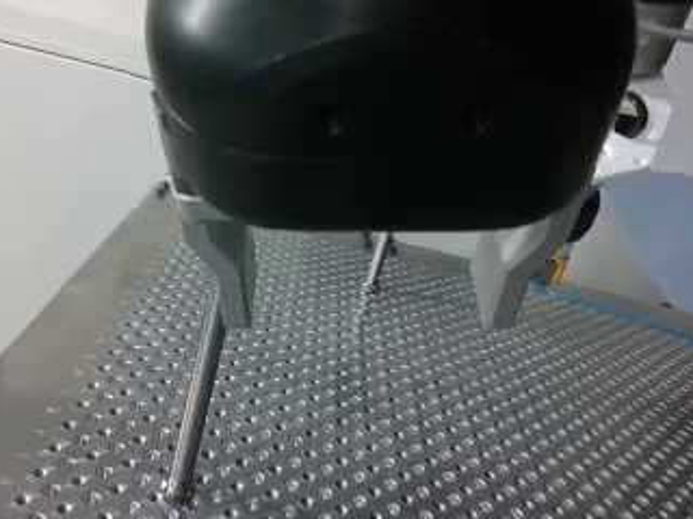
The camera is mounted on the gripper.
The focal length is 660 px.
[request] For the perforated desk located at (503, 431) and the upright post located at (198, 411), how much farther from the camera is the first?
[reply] 16 centimeters
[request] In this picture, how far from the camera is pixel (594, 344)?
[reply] 67 centimeters
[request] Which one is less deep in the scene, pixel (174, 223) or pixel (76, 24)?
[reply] pixel (174, 223)
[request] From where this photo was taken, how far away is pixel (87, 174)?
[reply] 123 centimeters
